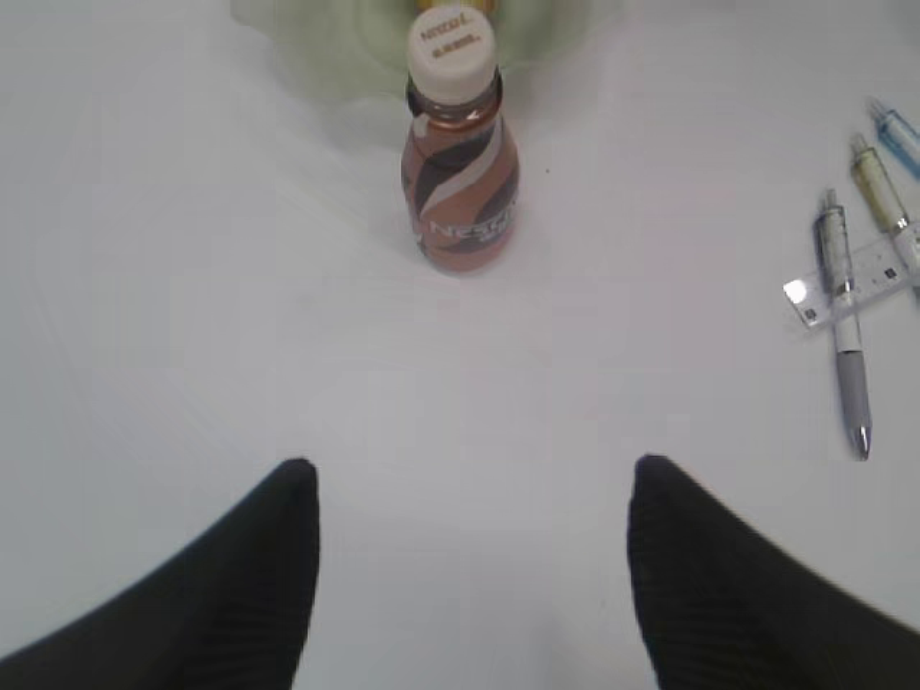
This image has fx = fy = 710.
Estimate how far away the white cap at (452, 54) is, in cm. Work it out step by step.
Actual size: about 3.1 cm
Endpoints: (408, 54), (495, 54)
Size in the image = 495 - 408 = 87 px
Depth = focal length * actual size / size in the image = 710 * 3.1 / 87 = 25.3 cm
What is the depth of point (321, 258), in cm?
41.0
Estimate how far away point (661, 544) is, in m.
0.10
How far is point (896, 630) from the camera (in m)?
0.07
